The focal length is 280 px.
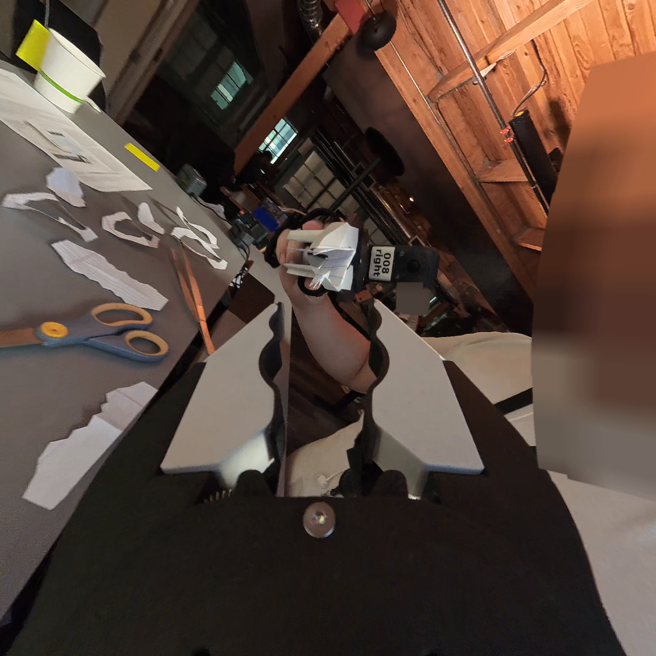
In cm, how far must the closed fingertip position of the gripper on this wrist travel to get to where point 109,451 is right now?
21.8

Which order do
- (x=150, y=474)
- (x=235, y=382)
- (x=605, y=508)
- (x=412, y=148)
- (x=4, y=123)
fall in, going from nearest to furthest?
(x=150, y=474) < (x=235, y=382) < (x=605, y=508) < (x=4, y=123) < (x=412, y=148)

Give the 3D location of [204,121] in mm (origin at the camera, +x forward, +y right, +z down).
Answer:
(4928, -2212, -3705)

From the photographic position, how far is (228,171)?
10.037 feet

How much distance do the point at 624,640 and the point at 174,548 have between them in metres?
0.273

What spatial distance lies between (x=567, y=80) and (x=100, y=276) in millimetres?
3616

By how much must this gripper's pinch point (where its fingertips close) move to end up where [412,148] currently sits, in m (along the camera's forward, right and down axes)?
(3.638, 1.161, -2.454)

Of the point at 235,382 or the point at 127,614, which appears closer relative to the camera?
the point at 127,614

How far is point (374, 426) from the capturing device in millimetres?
71

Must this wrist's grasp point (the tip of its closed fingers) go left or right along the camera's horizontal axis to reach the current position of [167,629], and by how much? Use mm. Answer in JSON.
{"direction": "left", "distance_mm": 22}

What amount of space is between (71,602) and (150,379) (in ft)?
0.951

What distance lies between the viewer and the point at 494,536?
5.1cm

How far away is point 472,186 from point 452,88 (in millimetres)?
1430

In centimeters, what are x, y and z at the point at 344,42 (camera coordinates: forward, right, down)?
(341.1, 21.0, -354.2)

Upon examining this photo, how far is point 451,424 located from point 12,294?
36.5cm

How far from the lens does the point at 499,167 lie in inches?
143.52

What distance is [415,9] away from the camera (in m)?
3.016

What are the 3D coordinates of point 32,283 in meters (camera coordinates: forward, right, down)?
(0.268, -0.288, -0.043)

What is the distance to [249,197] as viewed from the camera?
11.719 ft

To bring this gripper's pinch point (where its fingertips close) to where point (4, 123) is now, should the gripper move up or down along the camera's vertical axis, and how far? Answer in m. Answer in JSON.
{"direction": "up", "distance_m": 0.288}

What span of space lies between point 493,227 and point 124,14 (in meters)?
5.076

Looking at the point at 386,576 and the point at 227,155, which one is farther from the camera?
the point at 227,155

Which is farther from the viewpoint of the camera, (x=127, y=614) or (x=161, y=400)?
(x=161, y=400)

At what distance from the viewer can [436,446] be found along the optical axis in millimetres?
66

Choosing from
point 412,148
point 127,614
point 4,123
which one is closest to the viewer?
point 127,614

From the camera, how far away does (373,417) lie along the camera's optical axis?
0.073 metres

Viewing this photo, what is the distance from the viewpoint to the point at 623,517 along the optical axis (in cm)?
19.8
